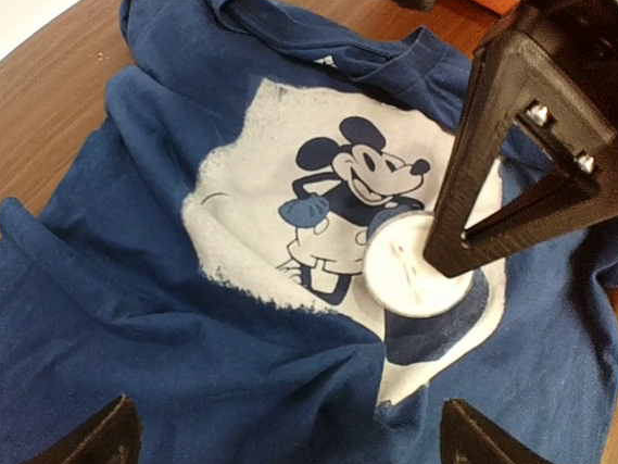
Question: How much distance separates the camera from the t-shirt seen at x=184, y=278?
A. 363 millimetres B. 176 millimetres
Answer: B. 176 millimetres

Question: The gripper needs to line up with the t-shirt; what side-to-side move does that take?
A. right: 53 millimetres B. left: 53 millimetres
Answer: B. left: 53 millimetres

